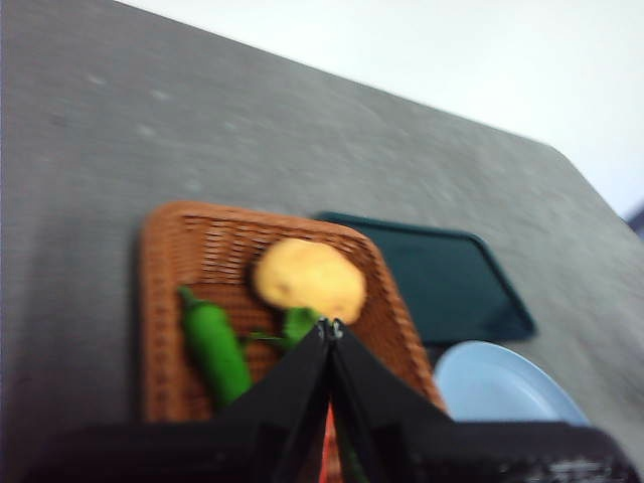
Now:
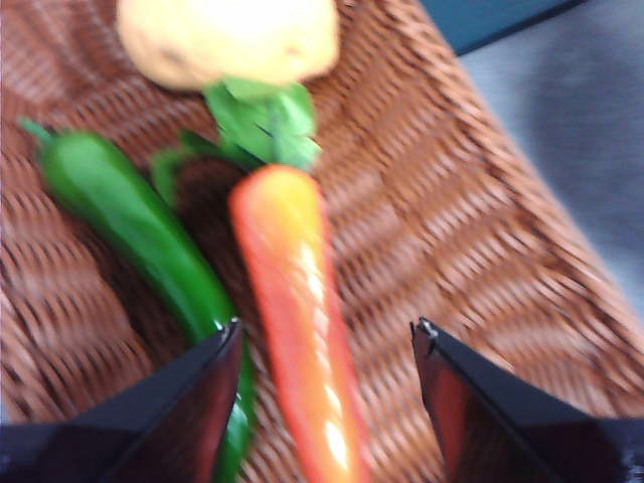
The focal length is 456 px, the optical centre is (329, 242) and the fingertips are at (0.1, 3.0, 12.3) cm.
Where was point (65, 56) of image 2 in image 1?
[205, 264]
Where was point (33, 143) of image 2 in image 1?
[185, 301]
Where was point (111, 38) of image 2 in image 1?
[237, 265]
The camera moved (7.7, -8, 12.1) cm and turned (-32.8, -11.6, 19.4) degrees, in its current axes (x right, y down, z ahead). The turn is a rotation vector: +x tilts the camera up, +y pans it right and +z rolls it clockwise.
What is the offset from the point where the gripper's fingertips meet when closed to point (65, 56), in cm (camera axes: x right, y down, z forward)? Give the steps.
Same point in image 1: (205, 264)
Lens distortion: small
Corrected for the turn = (205, 264) rotated by (32.8, 11.6, -19.4) degrees = (260, 18)
Parallax in x = 260 - 65 = 195 px
Pixels from centre = 260 - 329 = -69 px
Depth = (focal length * move right - pixels from centre * move ahead) / parallax = (456 * 7.7 - (-69) * 12.1) / 195 = (3511.2 - (-834.9)) / 195 = 4346.1 / 195 = 22.3 cm
Right of the camera = (x - centre x) * depth / focal length = (65 - 329) * 22.3 / 456 = -12.9 cm
Down from the camera = (y - centre y) * depth / focal length = (56 - 242) * 22.3 / 456 = -9.1 cm
From the fingertips = (right, down, depth) - fingertips = (-12.9, -9.1, 22.3) - (0.1, 3.0, 12.3) = (-13.0, -12.1, 10.0) cm
Between the fingers? no
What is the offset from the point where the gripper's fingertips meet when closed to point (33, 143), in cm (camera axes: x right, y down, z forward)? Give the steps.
Same point in image 1: (185, 301)
Lens distortion: small
Corrected for the turn = (185, 301) rotated by (32.8, 11.6, -19.4) degrees = (258, 65)
Parallax in x = 258 - 33 = 225 px
Pixels from centre = 258 - 329 = -71 px
Depth = (focal length * move right - pixels from centre * move ahead) / parallax = (456 * 7.7 - (-71) * 12.1) / 225 = (3511.2 - (-859.1)) / 225 = 4370.3 / 225 = 19.4 cm
Right of the camera = (x - centre x) * depth / focal length = (33 - 329) * 19.4 / 456 = -12.6 cm
Down from the camera = (y - centre y) * depth / focal length = (143 - 242) * 19.4 / 456 = -4.2 cm
From the fingertips = (right, down, depth) - fingertips = (-12.6, -4.2, 19.4) - (0.1, 3.0, 12.3) = (-12.7, -7.2, 7.1) cm
Between the fingers? no
